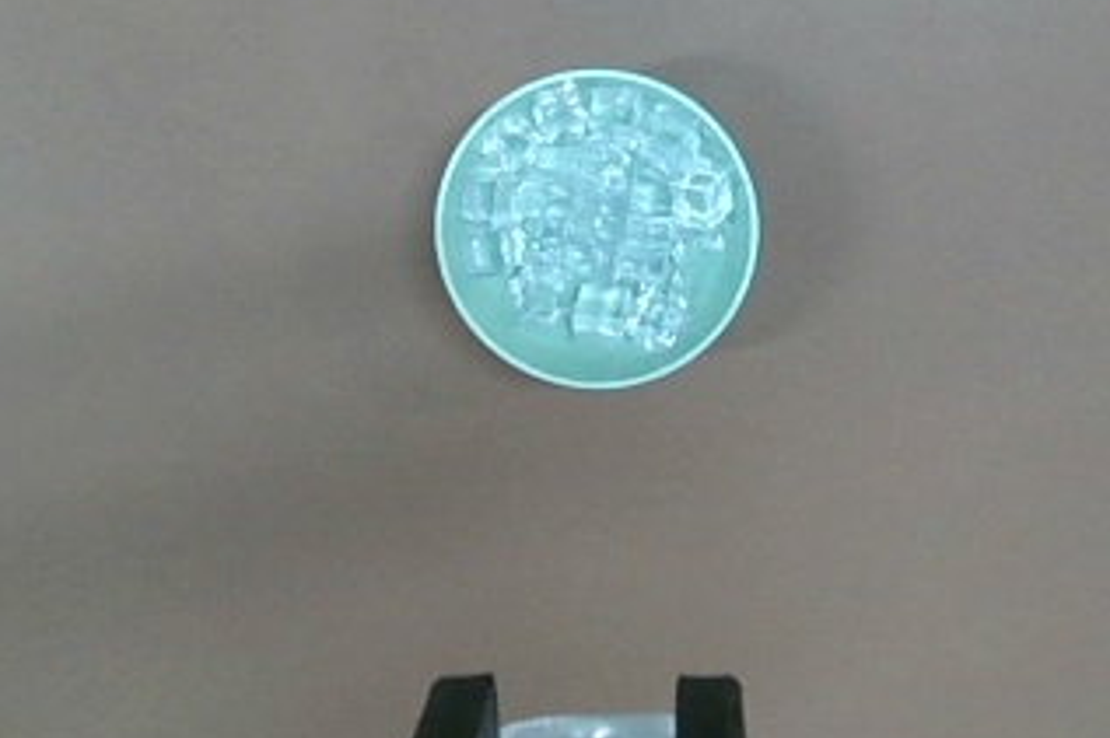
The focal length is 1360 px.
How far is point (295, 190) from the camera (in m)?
0.611
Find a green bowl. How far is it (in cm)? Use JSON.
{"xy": [551, 355], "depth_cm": 58.2}
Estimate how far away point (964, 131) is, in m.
0.606
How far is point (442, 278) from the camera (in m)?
0.619
